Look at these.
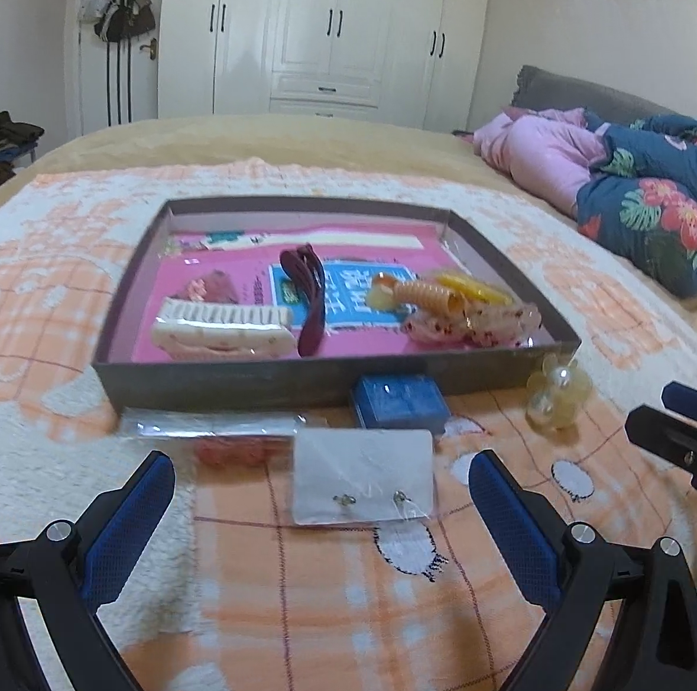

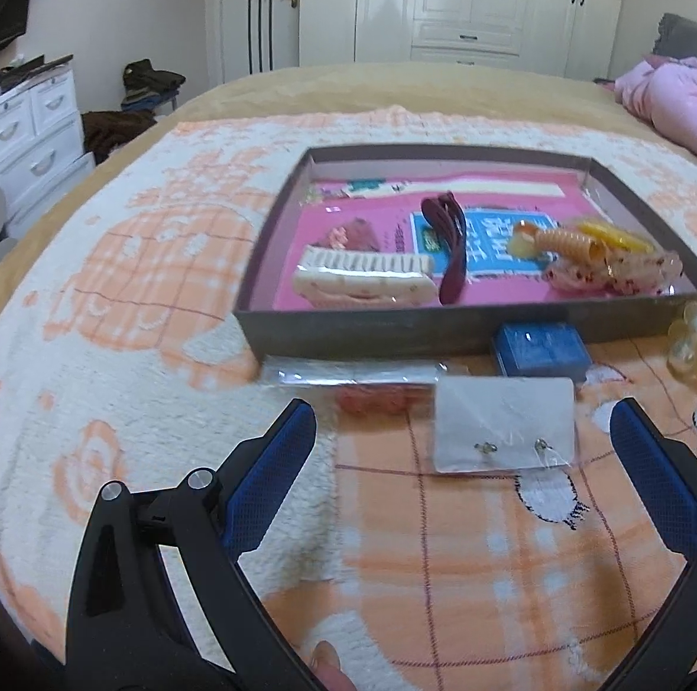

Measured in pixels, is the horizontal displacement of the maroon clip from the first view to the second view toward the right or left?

Right.

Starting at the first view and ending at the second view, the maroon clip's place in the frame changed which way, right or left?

Right.

